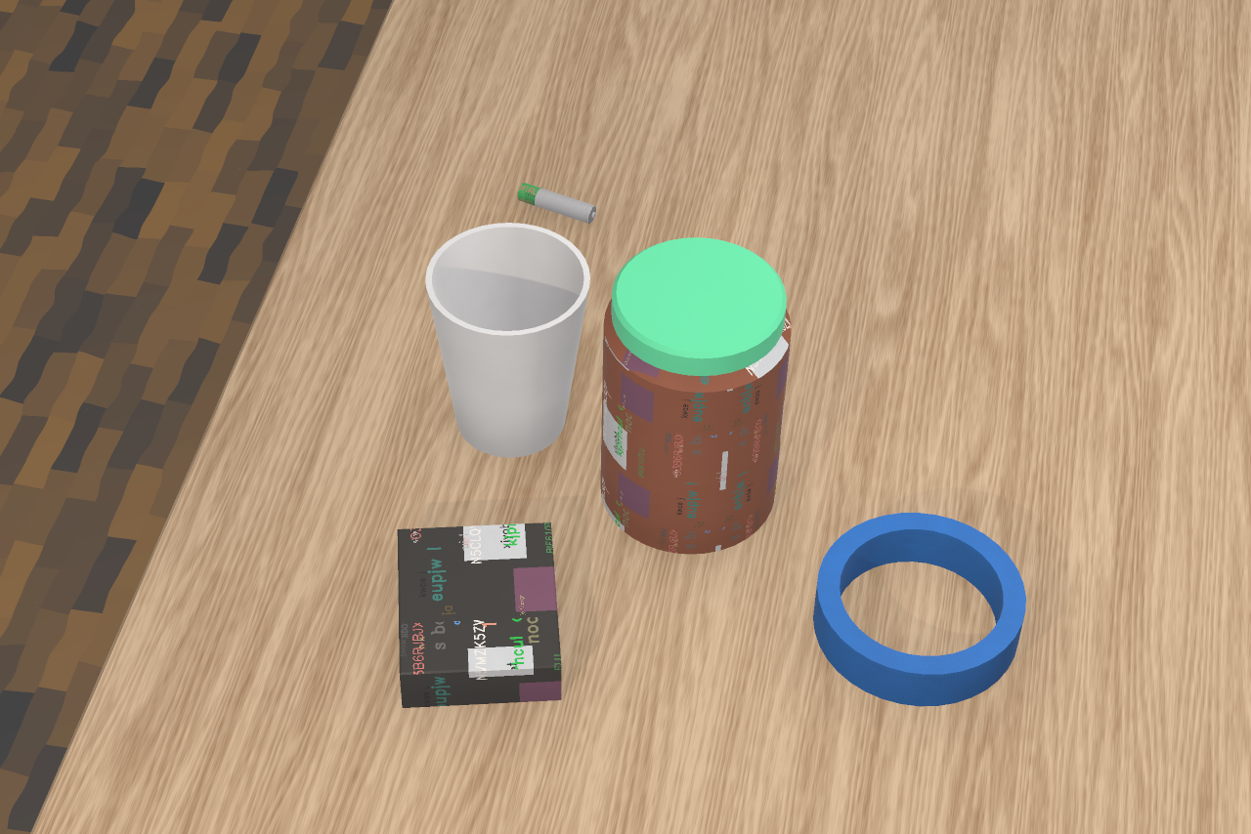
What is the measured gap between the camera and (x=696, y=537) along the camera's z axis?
112.7 cm

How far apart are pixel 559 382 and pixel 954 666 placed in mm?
238

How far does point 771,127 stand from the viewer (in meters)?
1.367

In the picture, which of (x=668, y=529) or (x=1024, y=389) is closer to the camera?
(x=668, y=529)

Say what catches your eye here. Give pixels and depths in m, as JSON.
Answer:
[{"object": "battery", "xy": [556, 202], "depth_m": 1.304}, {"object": "box", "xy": [478, 615], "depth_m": 1.081}]

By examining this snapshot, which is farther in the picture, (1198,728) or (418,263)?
(418,263)

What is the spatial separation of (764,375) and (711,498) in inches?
2.96

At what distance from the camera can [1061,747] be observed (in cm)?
107.0

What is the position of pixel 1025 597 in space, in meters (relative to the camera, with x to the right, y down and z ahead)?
(0.186, 0.084, 1.098)

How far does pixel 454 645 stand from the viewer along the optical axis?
3.509 feet

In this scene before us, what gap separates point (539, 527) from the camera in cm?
111.9

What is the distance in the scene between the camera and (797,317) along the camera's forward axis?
1.258 meters

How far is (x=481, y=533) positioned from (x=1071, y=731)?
0.943 ft

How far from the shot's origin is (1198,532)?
3.805ft

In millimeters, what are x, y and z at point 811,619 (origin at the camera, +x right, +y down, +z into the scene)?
(88, 96, 1117)

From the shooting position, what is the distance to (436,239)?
129.5 centimetres

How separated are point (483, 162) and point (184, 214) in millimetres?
1421

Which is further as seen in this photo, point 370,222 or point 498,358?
point 370,222
